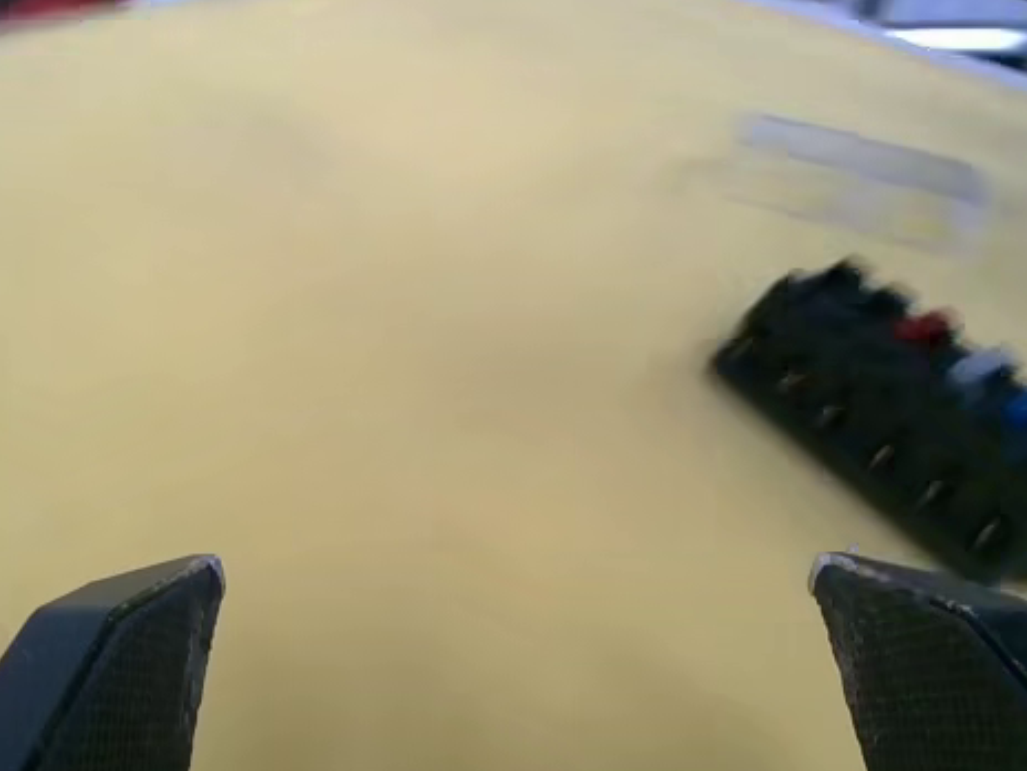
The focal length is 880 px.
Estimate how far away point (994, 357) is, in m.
0.21
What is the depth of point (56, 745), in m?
0.06
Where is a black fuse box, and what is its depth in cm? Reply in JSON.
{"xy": [972, 455], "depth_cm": 19.6}
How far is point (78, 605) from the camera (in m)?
0.08
